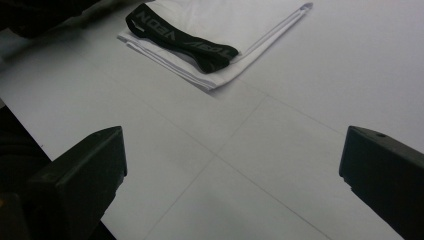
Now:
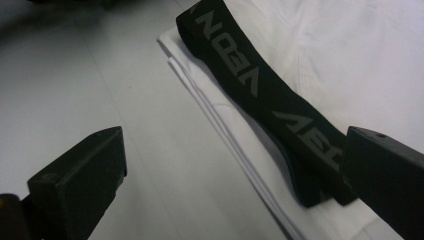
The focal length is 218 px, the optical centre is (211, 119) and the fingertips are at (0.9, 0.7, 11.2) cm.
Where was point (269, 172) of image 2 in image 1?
[189, 68]
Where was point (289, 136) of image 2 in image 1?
[193, 48]
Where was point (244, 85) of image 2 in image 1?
[167, 38]
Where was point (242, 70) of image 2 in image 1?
[165, 33]
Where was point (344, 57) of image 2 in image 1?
[215, 19]
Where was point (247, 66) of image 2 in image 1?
[167, 31]
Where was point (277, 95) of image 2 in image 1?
[184, 37]
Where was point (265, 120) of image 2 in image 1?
[180, 47]
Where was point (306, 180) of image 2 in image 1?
[204, 62]
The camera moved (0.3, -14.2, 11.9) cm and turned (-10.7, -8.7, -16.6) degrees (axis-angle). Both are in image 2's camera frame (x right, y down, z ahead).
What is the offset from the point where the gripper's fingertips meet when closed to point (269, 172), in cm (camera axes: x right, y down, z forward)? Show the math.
Match in image 1: (189, 68)
Lens distortion: small
Corrected for the turn = (189, 68) rotated by (10.7, 8.7, 16.6) degrees = (244, 23)
Disparity in y = 23 − 172 = -149 px
Pixels from centre = 23 − 119 = -96 px
Depth = (focal length × move down − pixels from centre × move ahead) / disparity = (218 × (-14.2) − (-96) × 11.9) / (-149) = (-3095.6 − (-1142.4)) / (-149) = -1953.2 / (-149) = 13.1 cm
Right of the camera = (x − centre x) × depth / focal length = (269 − 211) × 13.1 / 218 = 3.5 cm
Down from the camera = (y − centre y) × depth / focal length = (172 − 119) × 13.1 / 218 = 3.2 cm
From the fingertips = (right, down, depth) − fingertips = (3.5, 3.2, 13.1) − (0.9, 0.7, 11.2) = (2.6, 2.5, 1.9) cm
If I closed now, would that point be between the fingertips? no
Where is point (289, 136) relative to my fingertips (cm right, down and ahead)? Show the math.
Match in image 1: (193, 48)
Lens distortion: small
Corrected for the turn = (193, 48) rotated by (10.7, 8.7, 16.6) degrees = (255, 2)
Disparity in y = 2 − 136 = -134 px
Pixels from centre = 2 − 119 = -117 px
Depth = (focal length × move down − pixels from centre × move ahead) / disparity = (218 × (-14.2) − (-117) × 11.9) / (-134) = (-3095.6 − (-1392.3)) / (-134) = -1703.3 / (-134) = 12.7 cm
Right of the camera = (x − centre x) × depth / focal length = (289 − 211) × 12.7 / 218 = 4.5 cm
Down from the camera = (y − centre y) × depth / focal length = (136 − 119) × 12.7 / 218 = 1.0 cm
From the fingertips = (right, down, depth) − fingertips = (4.5, 1.0, 12.7) − (0.9, 0.7, 11.2) = (3.6, 0.3, 1.5) cm
If I closed now, would that point be between the fingertips? maybe
